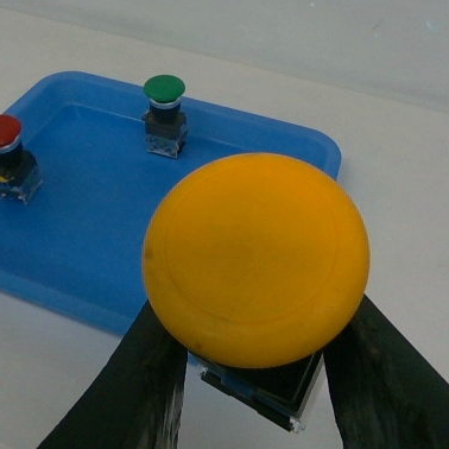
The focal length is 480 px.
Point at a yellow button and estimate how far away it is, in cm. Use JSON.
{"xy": [255, 258], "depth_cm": 7.0}
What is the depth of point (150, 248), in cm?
7.5
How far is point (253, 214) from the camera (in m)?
0.074
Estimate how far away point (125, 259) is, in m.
0.375
